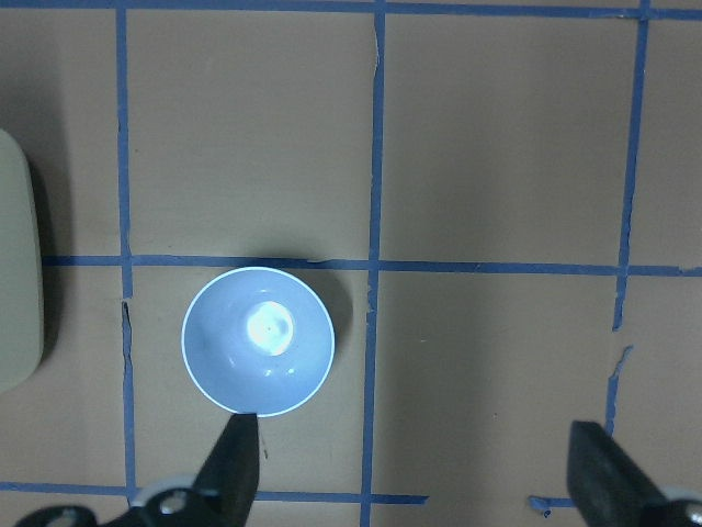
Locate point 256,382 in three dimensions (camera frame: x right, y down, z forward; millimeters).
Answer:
(-95, 113, 493)

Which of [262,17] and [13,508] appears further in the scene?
[13,508]

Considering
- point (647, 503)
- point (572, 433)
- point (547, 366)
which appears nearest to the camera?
point (647, 503)

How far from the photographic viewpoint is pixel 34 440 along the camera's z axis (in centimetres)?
52.5

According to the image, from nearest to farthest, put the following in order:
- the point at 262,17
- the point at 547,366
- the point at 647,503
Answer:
the point at 647,503
the point at 262,17
the point at 547,366

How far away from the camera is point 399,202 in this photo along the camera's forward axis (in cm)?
49.1

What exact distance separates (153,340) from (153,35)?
0.29 m

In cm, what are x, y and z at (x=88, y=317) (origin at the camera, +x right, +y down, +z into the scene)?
(-26.6, 5.2, 50.9)

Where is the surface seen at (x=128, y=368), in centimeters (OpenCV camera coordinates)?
(-22.8, 10.4, 51.5)

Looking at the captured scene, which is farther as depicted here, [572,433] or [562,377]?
[562,377]

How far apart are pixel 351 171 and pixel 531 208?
17.6cm

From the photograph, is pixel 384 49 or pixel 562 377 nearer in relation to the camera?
pixel 384 49

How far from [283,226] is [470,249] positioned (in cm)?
18.3

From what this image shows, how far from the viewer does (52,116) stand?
487 millimetres

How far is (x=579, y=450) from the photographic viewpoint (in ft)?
0.45

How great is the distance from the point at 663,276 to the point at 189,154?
47.3 centimetres

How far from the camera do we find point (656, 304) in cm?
49.5

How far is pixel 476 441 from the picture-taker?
1.690ft

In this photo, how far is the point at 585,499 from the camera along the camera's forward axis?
133mm

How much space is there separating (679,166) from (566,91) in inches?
5.10

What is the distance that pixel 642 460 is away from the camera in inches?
20.23

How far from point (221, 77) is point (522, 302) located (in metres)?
0.36

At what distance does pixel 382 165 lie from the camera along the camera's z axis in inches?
19.17
